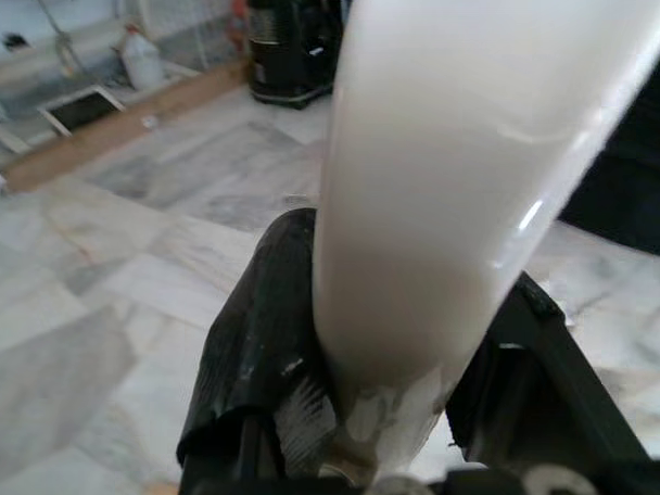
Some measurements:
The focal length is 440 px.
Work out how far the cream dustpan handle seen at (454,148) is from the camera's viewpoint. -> around 7.4cm
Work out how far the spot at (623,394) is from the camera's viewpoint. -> around 82.6cm
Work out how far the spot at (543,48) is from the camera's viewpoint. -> around 6.8cm
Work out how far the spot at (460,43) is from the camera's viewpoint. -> around 6.9cm
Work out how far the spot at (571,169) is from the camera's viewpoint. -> around 7.9cm
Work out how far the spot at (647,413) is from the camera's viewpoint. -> around 80.5cm
